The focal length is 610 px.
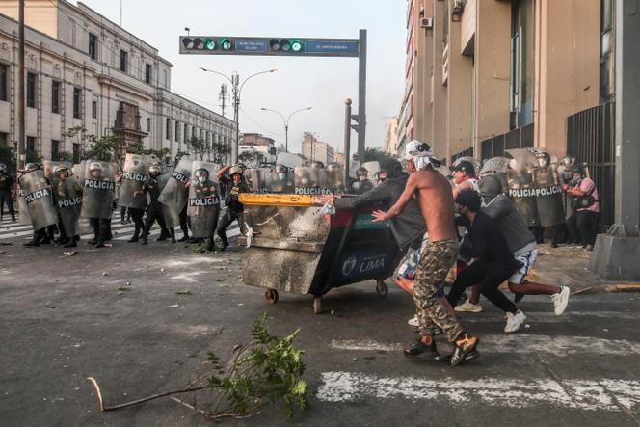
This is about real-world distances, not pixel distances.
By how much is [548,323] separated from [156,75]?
6076 cm

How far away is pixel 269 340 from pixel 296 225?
8.72 feet

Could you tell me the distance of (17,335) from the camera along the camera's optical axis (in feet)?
19.2

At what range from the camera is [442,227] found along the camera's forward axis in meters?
5.13

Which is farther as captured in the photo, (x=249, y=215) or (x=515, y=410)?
(x=249, y=215)

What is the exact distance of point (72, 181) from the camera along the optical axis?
13.6m

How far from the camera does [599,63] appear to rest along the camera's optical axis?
14.3m

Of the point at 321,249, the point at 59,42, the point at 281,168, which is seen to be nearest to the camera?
the point at 321,249

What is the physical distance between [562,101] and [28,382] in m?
12.8

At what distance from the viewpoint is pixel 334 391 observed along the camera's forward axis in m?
4.30

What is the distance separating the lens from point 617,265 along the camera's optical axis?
28.7ft

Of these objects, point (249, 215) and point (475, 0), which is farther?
point (475, 0)

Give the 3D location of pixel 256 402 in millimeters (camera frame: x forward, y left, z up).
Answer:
(3998, 411, -1231)

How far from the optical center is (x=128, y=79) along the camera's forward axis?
51719 mm

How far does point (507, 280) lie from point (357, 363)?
205 cm

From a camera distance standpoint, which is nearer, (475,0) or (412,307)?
(412,307)

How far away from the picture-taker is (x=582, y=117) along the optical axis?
500 inches

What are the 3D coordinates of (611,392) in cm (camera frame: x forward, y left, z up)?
(423, -201, -124)

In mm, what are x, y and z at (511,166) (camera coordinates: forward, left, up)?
(12883, -4017, 992)

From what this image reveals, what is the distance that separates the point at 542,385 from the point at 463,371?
0.61 metres

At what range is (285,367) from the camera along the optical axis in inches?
160

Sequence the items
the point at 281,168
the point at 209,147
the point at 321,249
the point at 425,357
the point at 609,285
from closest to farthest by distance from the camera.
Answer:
the point at 425,357
the point at 321,249
the point at 609,285
the point at 281,168
the point at 209,147

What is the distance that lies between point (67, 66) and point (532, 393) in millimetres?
43204
